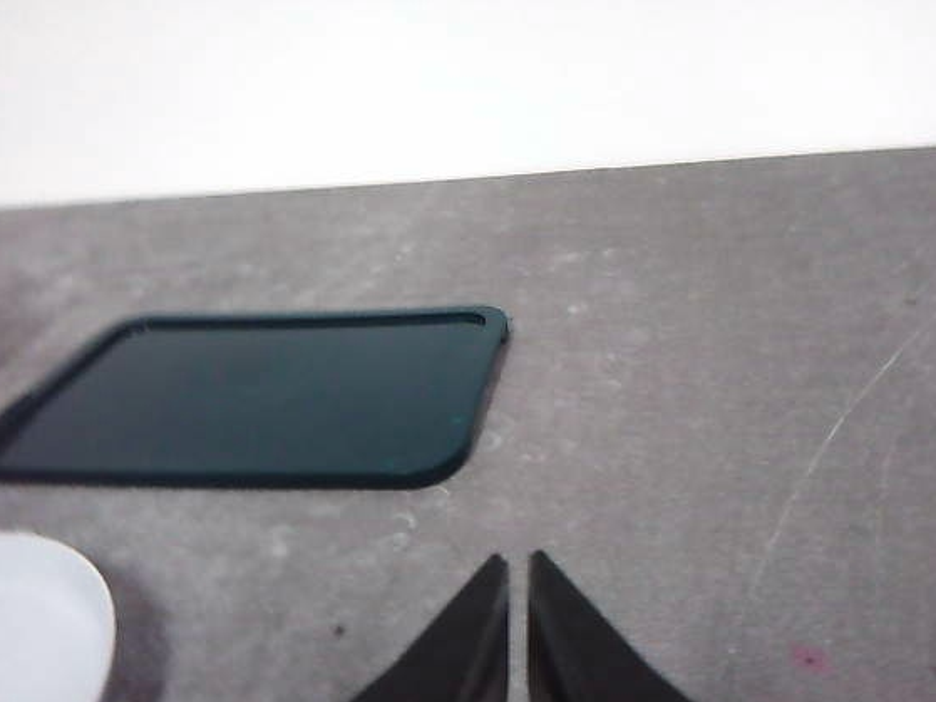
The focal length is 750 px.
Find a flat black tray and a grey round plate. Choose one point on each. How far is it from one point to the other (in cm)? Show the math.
Flat black tray: at (252, 399), depth ~ 40.4 cm
Grey round plate: at (25, 659), depth ~ 26.9 cm
Gap in the image plane ~ 9.8 cm
Depth gap = 40.4 - 26.9 = 13.5 cm
Distance = sqrt(gap in the image plane**2 + depth gap**2) = sqrt(9.8**2 + 13.5**2) = 16.7 cm
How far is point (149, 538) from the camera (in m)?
0.32
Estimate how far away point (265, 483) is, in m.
0.34
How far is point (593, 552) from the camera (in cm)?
28.6
